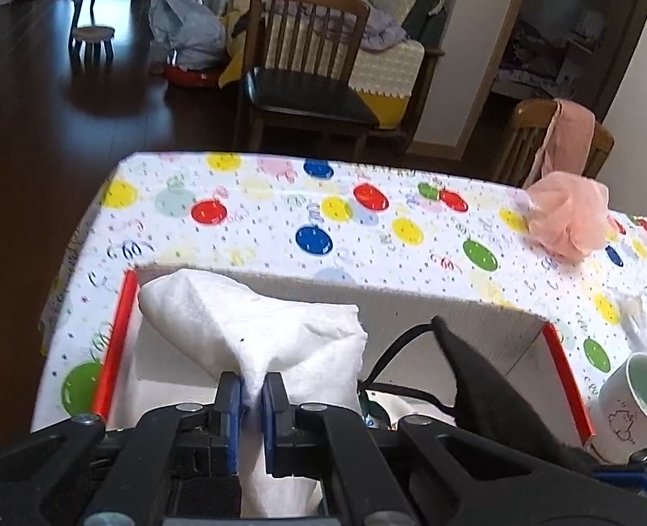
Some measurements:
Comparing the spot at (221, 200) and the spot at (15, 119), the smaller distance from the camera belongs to the spot at (221, 200).
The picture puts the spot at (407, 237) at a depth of 53 cm.
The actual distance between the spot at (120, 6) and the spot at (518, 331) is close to 423 cm.
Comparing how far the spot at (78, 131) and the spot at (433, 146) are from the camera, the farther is the spot at (433, 146).
